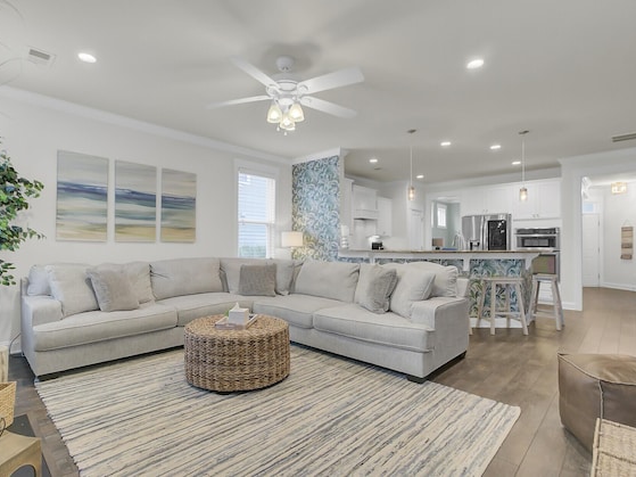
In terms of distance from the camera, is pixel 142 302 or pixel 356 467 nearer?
pixel 356 467

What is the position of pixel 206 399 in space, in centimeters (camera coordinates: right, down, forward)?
(-82, 117, 245)

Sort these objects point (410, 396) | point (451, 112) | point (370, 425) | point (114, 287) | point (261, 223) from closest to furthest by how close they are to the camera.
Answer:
point (370, 425) < point (410, 396) < point (114, 287) < point (451, 112) < point (261, 223)

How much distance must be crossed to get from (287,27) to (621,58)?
8.95 feet

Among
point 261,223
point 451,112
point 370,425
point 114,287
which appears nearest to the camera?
point 370,425

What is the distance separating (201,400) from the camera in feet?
7.96

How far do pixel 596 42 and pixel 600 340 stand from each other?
325cm

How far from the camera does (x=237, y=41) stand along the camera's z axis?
256cm

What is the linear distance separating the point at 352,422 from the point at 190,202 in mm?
3728

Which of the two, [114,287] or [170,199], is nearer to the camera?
[114,287]

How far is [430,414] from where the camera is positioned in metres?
2.31

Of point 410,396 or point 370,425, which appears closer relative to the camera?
point 370,425

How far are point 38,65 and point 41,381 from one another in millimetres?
2701

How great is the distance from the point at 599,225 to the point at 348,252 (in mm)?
7807

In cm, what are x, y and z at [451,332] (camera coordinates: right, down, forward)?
(117, 84, 308)

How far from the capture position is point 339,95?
3498mm

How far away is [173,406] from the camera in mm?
2305

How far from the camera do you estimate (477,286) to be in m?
4.73

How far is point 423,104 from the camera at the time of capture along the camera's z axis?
381cm

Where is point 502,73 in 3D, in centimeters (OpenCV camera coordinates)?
(163, -147, 311)

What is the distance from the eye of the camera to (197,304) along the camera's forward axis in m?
3.68

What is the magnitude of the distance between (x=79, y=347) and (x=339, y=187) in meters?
4.04

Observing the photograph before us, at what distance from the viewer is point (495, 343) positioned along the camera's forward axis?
3961 mm
